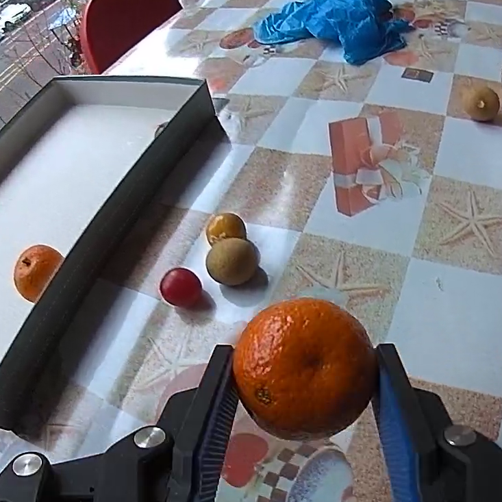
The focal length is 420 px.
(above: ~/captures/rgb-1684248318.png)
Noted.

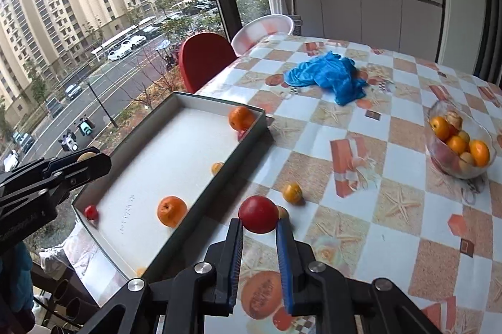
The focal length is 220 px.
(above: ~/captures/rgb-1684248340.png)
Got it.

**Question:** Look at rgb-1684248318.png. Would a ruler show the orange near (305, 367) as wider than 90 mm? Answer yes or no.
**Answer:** no

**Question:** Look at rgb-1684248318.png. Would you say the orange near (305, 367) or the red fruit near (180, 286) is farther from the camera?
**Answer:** The red fruit lies farther out.

